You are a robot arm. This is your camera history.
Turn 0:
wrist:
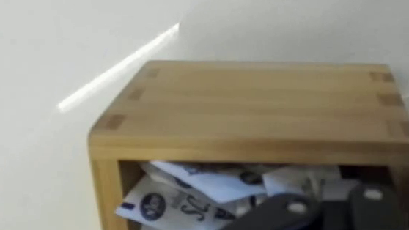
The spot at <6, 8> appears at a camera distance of 23.3 centimetres.
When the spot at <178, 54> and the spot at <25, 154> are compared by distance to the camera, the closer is the spot at <178, 54>.
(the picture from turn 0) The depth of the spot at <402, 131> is 14.1 centimetres.
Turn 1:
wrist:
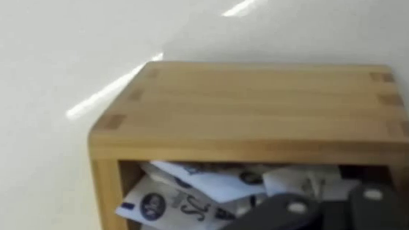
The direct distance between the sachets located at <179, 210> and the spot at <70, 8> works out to 9.6 centimetres.
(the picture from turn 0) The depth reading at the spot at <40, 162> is 26.4 centimetres.
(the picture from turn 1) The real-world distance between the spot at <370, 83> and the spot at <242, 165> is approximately 5.2 centimetres.
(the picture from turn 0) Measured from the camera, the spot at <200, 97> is 16.6 centimetres away.
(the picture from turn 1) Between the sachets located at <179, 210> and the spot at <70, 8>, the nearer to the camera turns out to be the sachets located at <179, 210>.
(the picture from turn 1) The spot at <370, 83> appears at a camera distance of 17.2 centimetres.
